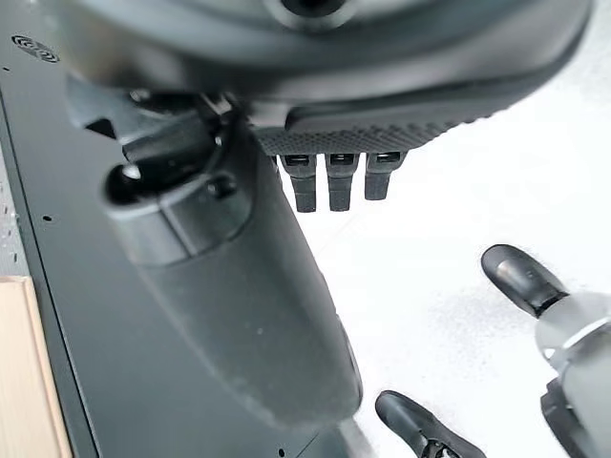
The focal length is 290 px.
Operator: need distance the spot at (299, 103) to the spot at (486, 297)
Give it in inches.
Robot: About 20.9 in.
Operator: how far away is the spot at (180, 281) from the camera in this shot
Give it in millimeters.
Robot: About 60 mm.
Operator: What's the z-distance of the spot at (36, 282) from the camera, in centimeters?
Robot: About 34.4 cm.
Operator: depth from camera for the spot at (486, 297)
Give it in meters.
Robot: About 0.475 m.
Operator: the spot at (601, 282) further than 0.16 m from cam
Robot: Yes.
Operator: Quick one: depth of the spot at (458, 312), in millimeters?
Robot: About 492 mm.
